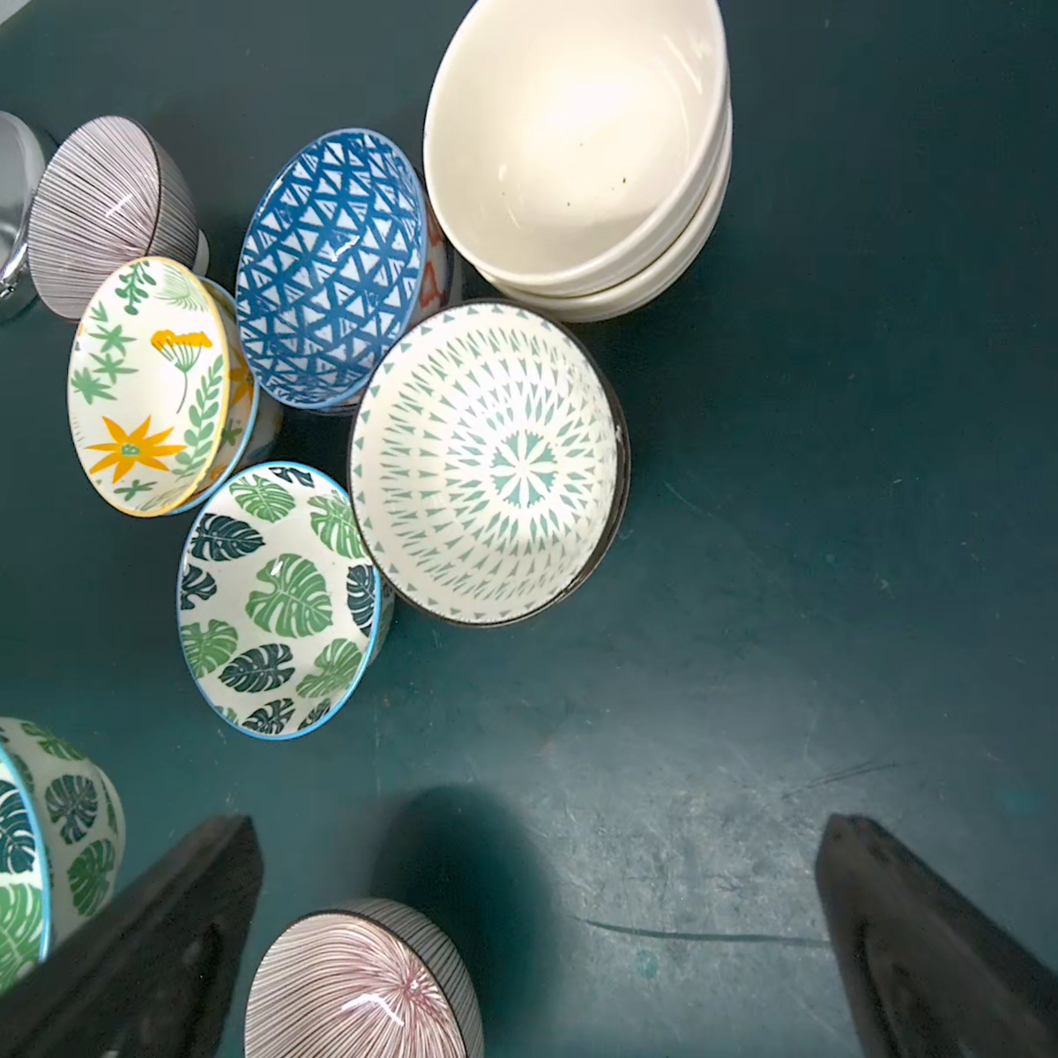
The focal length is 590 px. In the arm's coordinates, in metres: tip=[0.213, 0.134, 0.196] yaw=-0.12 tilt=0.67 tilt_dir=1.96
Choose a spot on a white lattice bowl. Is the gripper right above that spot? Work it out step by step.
White lattice bowl: at (492, 446)
Going straight down, the gripper lands at: (663, 687)
Offset right in the picture: about -0.074 m
Offset up in the picture: about 0.104 m
Picture right, in the arm's axes = (cos(yaw), sin(yaw)) = (cos(-0.12), sin(-0.12)) = (0.993, -0.120)
Picture up, in the arm's axes = (-sin(yaw), cos(yaw)) = (0.120, 0.993)
Move = offset right * picture right + offset up * picture up = -0.074 * (0.993, -0.120) + 0.104 * (0.120, 0.993) = (-0.061, 0.112) m
Target = tip + move = (0.213, 0.134) + (-0.061, 0.112) = (0.152, 0.246) m
Distance to move = sqrt((-0.061)^2 + 0.112^2) = 0.128 m
Lined up (within 0.02 m)? 0.128 >= 0.02, so no
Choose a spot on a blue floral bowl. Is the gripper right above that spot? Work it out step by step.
Blue floral bowl: at (345, 270)
Going straight down, the gripper lands at: (663, 687)
Offset right in the picture: about -0.153 m
Offset up in the picture: about 0.194 m
Picture right, in the arm's axes = (cos(yaw), sin(yaw)) = (cos(-0.12), sin(-0.12)) = (0.993, -0.120)
Picture up, in the arm's axes = (-sin(yaw), cos(yaw)) = (0.120, 0.993)
Move = offset right * picture right + offset up * picture up = -0.153 * (0.993, -0.120) + 0.194 * (0.120, 0.993) = (-0.129, 0.211) m
Target = tip + move = (0.213, 0.134) + (-0.129, 0.211) = (0.084, 0.345) m
Distance to move = sqrt((-0.129)^2 + 0.211^2) = 0.247 m
Lined up (within 0.02 m)? 0.247 >= 0.02, so no
